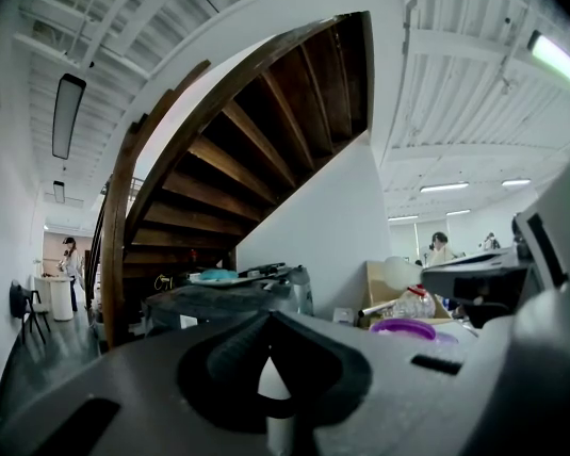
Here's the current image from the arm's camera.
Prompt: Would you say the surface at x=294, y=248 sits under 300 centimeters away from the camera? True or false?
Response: true

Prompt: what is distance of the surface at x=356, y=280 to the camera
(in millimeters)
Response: Looks like 1500 millimeters.

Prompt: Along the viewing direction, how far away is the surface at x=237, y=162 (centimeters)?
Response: Its depth is about 110.3 centimeters.

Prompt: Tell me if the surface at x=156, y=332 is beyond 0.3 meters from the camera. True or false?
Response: true

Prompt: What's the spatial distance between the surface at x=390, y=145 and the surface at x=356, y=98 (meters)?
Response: ~0.765 meters

